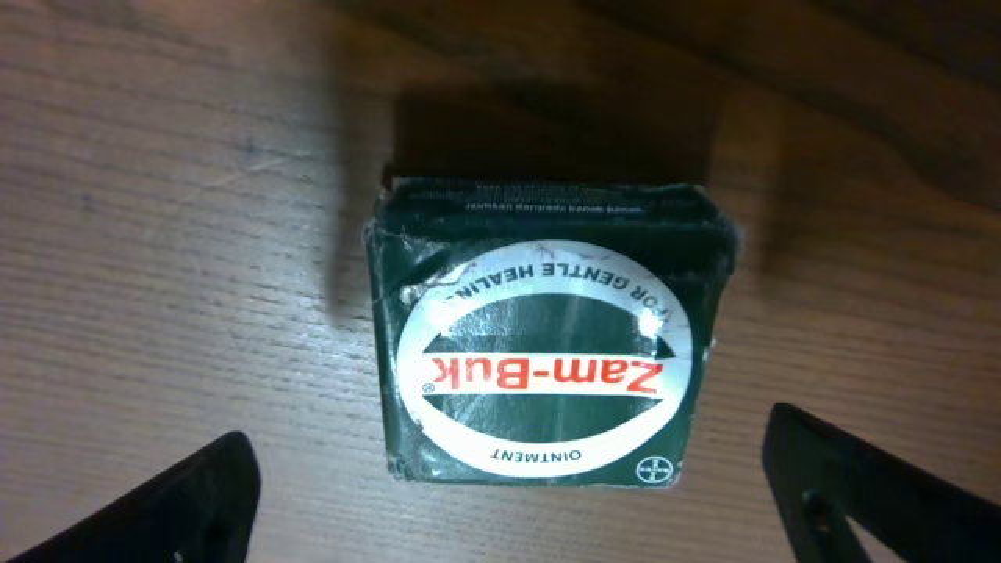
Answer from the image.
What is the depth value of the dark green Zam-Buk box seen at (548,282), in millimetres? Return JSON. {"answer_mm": 88}
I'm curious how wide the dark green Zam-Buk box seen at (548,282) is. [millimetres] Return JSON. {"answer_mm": 61}
